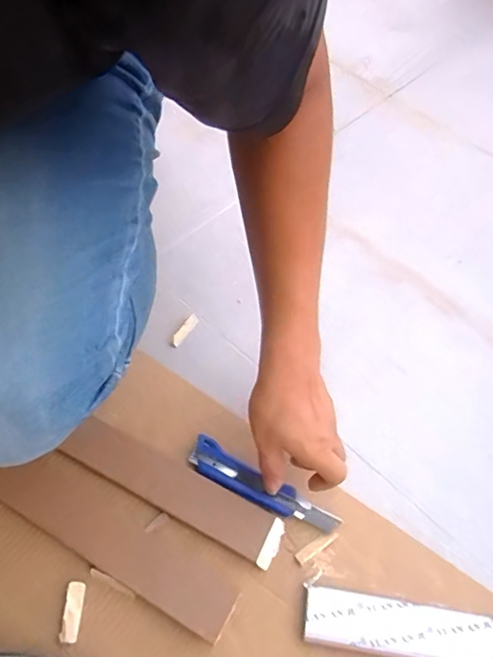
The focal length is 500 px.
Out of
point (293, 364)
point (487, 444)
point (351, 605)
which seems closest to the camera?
point (293, 364)

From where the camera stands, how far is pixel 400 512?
567 mm

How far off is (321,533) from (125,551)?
205 mm

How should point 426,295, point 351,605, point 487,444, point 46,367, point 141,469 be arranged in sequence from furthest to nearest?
point 426,295 > point 487,444 > point 141,469 > point 351,605 > point 46,367

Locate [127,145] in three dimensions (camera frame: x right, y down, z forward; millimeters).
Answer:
(-91, -141, 384)

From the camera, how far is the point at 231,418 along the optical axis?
599 millimetres

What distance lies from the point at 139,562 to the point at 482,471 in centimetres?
41.3

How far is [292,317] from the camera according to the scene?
43.2 centimetres

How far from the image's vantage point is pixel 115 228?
1.148 ft

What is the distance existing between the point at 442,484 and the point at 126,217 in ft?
1.565

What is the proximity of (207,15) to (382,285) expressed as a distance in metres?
0.568

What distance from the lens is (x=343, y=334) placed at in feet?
2.234

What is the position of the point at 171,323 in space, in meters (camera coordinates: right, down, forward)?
(-0.100, -0.007, 0.671)

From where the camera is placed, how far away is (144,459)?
0.558 meters

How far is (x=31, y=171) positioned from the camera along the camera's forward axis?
1.054 ft

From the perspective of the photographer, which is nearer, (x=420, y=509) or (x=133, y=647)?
(x=133, y=647)

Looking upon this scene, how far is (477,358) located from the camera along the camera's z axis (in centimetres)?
69.1

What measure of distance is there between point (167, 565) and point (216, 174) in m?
0.659

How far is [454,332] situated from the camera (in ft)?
2.327

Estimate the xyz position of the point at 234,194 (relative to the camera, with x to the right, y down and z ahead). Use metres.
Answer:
(-0.023, -0.242, 0.902)

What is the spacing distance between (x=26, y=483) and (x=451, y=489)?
483 millimetres

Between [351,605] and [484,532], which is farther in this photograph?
[484,532]
